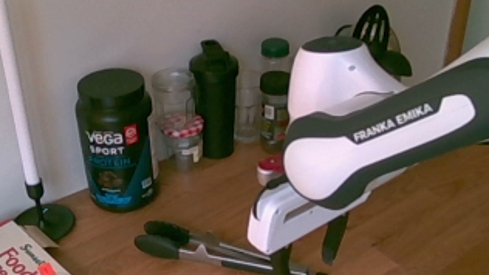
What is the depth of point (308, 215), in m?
0.779
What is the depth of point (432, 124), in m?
0.506
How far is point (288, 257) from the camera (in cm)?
80.3
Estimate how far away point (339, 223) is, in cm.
84.6
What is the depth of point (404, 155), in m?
0.530
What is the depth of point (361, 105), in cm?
62.9
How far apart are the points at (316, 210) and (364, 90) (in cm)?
19.4
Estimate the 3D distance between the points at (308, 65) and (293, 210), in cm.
18.8
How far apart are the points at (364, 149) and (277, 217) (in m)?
0.212
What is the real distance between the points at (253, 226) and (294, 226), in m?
0.055
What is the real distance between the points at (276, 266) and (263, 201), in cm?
13.5
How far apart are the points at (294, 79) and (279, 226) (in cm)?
18.1
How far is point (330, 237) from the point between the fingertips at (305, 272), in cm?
6.1
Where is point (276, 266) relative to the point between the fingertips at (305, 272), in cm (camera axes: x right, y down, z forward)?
-4.5, -1.8, -4.3
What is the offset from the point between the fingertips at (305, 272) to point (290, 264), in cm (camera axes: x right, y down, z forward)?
-2.8, -2.3, -5.5
